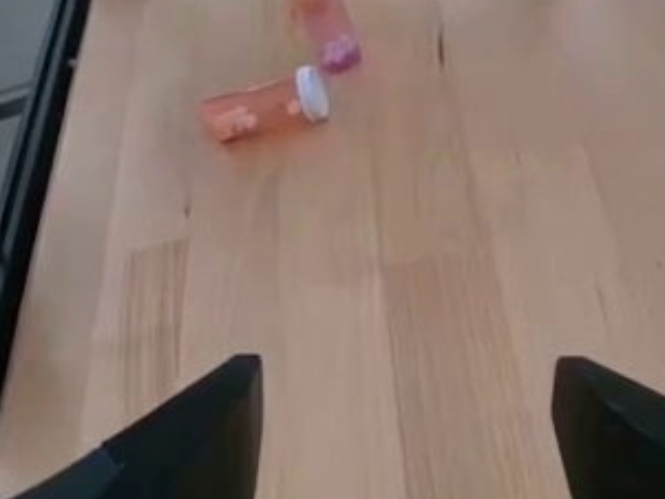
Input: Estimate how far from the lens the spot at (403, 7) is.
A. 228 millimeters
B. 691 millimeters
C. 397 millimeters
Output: C
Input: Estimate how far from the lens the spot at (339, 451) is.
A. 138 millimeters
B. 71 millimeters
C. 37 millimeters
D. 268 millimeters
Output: D
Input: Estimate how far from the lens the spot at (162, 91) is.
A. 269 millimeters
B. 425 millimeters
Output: B
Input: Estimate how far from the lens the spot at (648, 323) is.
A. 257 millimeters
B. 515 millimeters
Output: A
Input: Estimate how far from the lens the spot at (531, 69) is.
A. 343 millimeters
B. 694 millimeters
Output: A
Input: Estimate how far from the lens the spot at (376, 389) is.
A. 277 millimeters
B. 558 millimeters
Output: A
